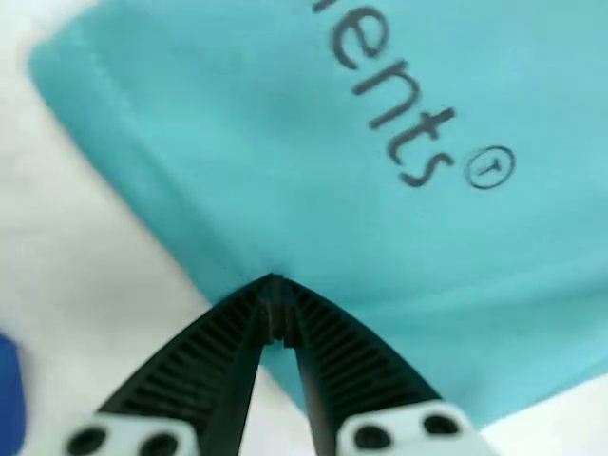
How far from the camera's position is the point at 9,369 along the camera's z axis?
4.97 inches

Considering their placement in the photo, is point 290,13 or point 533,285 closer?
point 290,13

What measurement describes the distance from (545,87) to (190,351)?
4.29 inches

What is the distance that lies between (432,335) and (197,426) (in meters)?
0.084

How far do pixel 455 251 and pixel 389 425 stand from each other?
0.068 metres

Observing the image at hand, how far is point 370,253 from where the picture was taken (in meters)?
0.128

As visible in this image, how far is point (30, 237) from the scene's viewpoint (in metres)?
0.123

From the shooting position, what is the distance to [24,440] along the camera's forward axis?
15.4cm

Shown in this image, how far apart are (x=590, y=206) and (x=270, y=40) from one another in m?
0.100

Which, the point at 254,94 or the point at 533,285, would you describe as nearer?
the point at 254,94

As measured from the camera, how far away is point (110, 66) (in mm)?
105

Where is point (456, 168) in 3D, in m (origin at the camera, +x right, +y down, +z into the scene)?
(0.042, -0.016, 0.119)

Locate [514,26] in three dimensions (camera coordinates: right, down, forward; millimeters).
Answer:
(51, -49, 104)

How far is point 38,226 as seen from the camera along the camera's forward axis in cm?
12.2

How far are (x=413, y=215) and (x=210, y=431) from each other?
7.9 centimetres

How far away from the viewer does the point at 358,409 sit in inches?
3.19

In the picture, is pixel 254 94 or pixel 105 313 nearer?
pixel 254 94

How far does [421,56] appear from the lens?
10.6cm

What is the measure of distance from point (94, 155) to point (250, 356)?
6.6 cm

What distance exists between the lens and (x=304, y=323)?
0.349 feet

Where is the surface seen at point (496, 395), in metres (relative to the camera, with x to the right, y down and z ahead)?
(0.063, 0.055, 0.141)
